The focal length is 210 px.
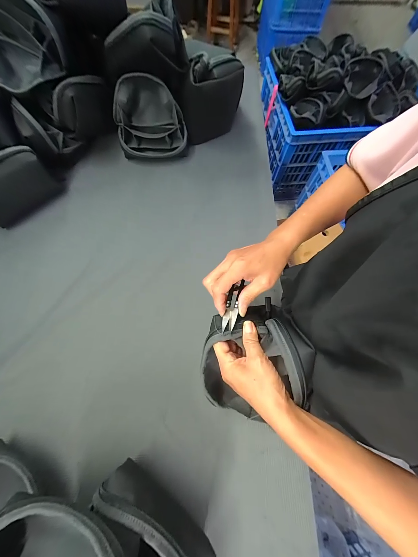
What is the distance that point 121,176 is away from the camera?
663 mm

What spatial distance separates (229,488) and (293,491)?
4.15 inches

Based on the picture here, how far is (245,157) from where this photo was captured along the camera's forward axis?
60.2 cm

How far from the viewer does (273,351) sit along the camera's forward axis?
10.11 inches

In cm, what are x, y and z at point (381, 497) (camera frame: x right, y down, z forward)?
(15.2, 19.4, 18.5)

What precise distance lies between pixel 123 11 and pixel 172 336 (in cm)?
91.2

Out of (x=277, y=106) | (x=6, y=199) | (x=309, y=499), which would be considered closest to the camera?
(x=309, y=499)

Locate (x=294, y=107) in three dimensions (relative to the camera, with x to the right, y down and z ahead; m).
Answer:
(0.416, -0.827, 1.013)

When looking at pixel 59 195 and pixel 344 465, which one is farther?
pixel 59 195

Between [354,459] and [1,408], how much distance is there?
55.7 centimetres

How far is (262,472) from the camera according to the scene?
358mm

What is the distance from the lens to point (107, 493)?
25.3cm

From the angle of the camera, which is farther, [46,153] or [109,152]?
[109,152]

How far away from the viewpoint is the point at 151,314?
0.539 m

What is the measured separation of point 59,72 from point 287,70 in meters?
1.082

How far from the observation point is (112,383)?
458mm

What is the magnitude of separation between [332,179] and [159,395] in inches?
20.95

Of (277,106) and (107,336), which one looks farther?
(277,106)

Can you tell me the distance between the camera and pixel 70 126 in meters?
0.488

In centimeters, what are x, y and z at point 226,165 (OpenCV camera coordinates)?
(5.0, -32.4, 60.1)

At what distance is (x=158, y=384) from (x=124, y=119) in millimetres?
650

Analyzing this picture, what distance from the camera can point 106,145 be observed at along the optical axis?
575 mm

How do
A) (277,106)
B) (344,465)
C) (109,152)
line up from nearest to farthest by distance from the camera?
(344,465), (109,152), (277,106)
